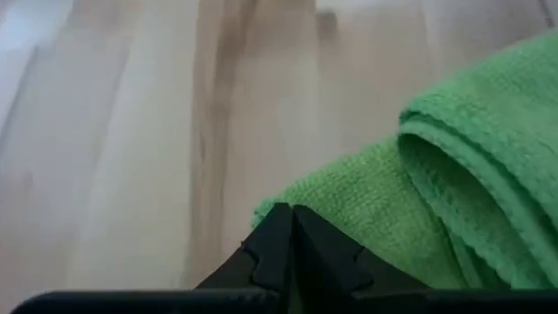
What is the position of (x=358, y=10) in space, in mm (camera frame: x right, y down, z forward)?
(30, -55, 130)

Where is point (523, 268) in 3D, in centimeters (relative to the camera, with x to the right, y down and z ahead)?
(5.9, 2.7, 8.5)

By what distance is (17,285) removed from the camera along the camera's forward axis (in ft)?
0.356

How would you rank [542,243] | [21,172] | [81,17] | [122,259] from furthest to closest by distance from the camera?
[81,17] > [21,172] > [122,259] > [542,243]

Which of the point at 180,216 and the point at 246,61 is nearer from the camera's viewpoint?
the point at 180,216

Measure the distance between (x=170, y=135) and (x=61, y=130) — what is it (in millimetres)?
50

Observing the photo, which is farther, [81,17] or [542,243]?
[81,17]

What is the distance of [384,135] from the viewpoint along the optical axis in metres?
0.109

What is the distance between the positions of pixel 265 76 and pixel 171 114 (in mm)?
37

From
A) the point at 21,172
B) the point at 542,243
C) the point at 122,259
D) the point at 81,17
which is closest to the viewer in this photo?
the point at 542,243

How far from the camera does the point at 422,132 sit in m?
0.095

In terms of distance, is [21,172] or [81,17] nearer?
[21,172]

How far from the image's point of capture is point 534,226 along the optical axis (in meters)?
0.083

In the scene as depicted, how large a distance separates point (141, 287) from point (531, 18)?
15.4 centimetres

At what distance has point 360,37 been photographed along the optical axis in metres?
0.125

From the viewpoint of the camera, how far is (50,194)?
0.120 m

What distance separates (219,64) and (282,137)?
4.0cm

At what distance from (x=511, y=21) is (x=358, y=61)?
0.173 ft

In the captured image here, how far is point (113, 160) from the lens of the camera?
4.69 inches

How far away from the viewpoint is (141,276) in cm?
10.2

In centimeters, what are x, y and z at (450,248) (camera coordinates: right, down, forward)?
(4.6, 2.5, 9.4)

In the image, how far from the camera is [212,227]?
0.104 meters
